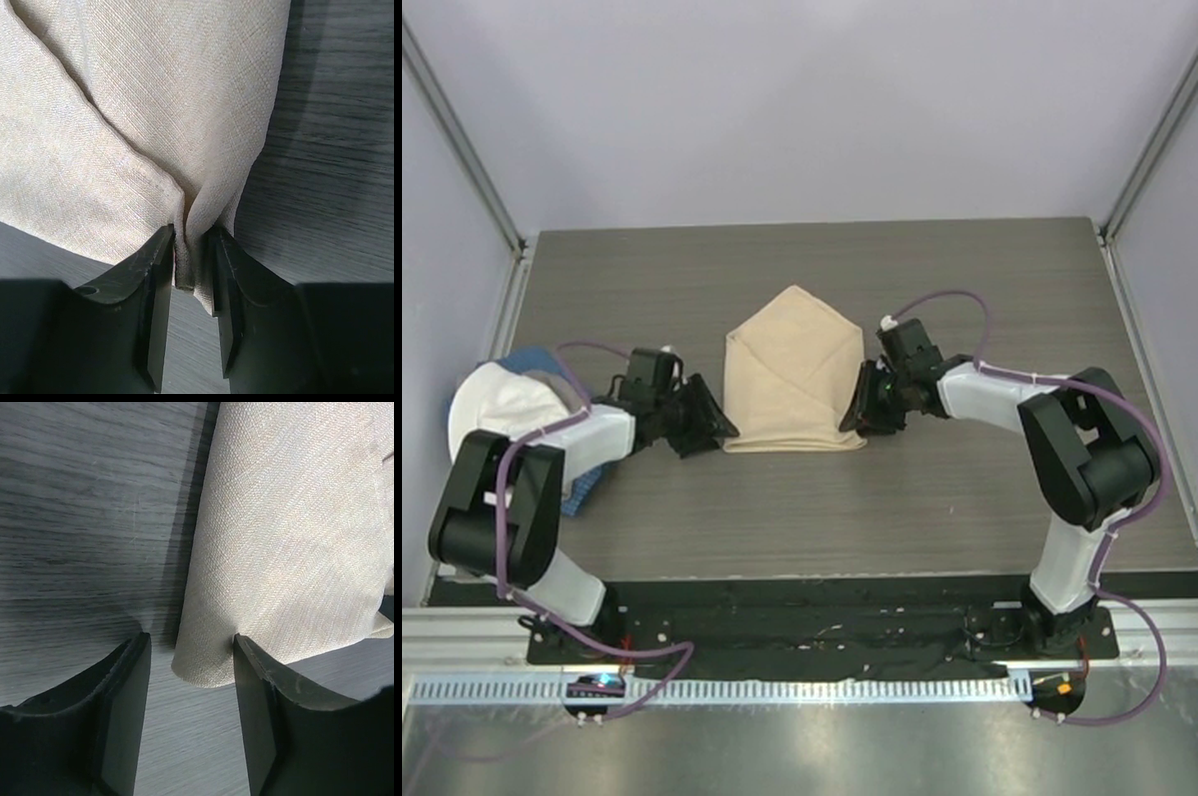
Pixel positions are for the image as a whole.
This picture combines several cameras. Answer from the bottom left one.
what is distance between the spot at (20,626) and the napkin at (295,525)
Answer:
about 13.6 centimeters
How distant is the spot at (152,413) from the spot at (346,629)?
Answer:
about 18.9 centimeters
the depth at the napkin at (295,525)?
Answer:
about 16.9 centimeters
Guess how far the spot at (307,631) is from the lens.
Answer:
about 20.6 centimeters
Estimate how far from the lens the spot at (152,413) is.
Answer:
about 11.1 centimeters
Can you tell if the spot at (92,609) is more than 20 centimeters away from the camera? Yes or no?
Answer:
no
